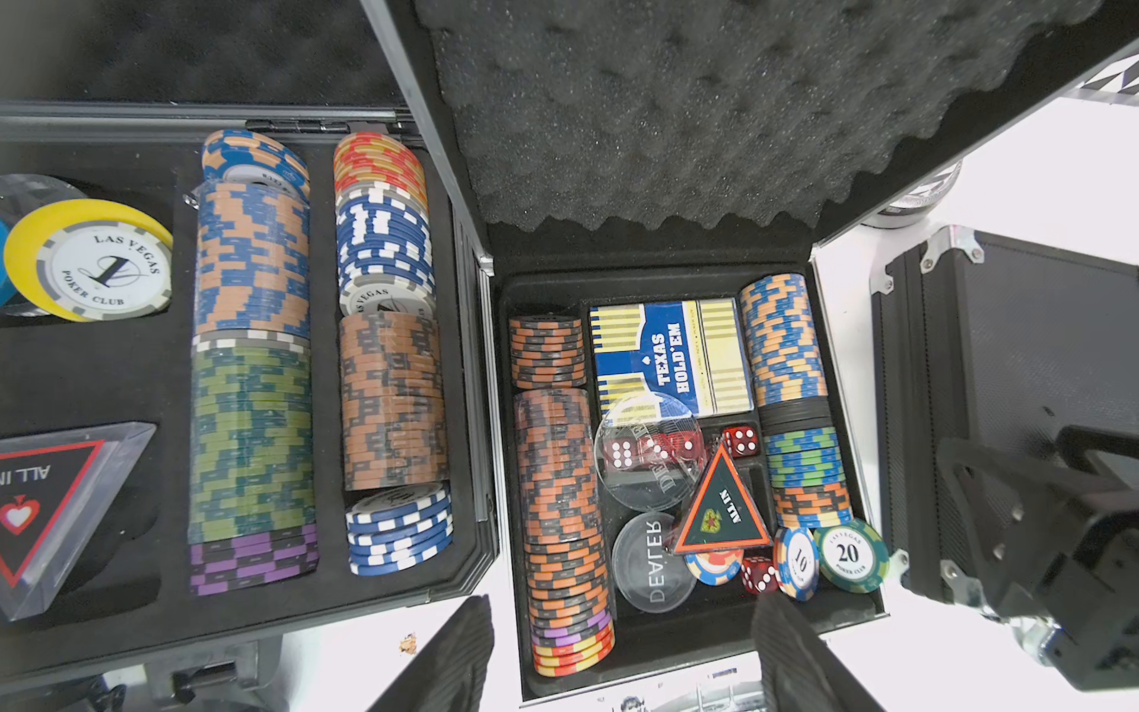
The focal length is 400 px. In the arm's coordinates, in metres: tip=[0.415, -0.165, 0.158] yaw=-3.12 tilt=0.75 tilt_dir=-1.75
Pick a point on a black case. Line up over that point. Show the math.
Black case: at (1006, 339)
Going straight down, the gripper lands at: (547, 535)
Error right in the image ≈ 0.266 m
Error up in the image ≈ 0.095 m
Image right, in the arm's axes = (cos(yaw), sin(yaw)) = (cos(-3.12), sin(-3.12)) = (-1.000, -0.022)
Image up, in the arm's axes = (-sin(yaw), cos(yaw)) = (0.022, -1.000)
Move = error right × image right + error up × image up = 0.266 × (-1.000, -0.022) + 0.095 × (0.022, -1.000) = (-0.264, -0.101) m
Target = tip + move = (0.415, -0.165) + (-0.264, -0.101) = (0.151, -0.266) m
Length of the move = √((-0.264)² + (-0.101)²) = 0.283 m
Lined up already (within 0.02 m)? 0.283 ≥ 0.02, so no
